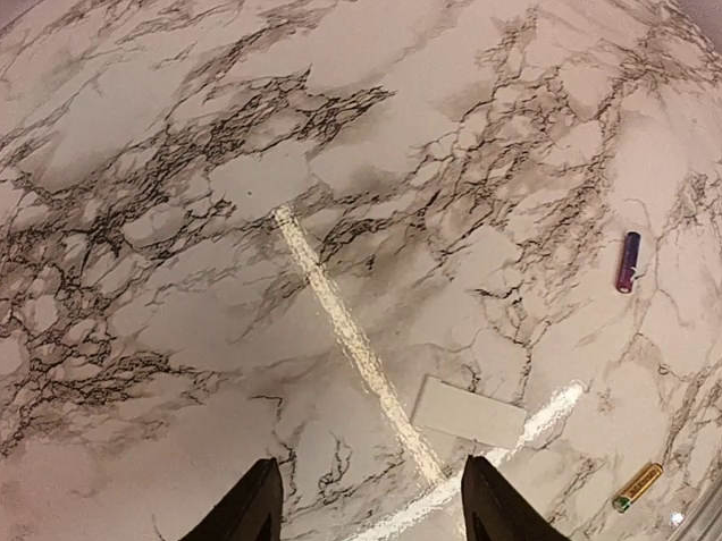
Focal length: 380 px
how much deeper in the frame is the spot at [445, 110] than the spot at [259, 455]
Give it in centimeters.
5.6 cm.
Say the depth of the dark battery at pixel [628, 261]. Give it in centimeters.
20.8 cm.
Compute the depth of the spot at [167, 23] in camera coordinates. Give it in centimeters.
22.9 cm.
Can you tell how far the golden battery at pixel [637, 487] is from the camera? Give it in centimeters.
17.4 cm.
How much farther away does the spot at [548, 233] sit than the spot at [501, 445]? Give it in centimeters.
3.2 cm.
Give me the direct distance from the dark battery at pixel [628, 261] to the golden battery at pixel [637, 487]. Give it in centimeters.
15.0 cm.
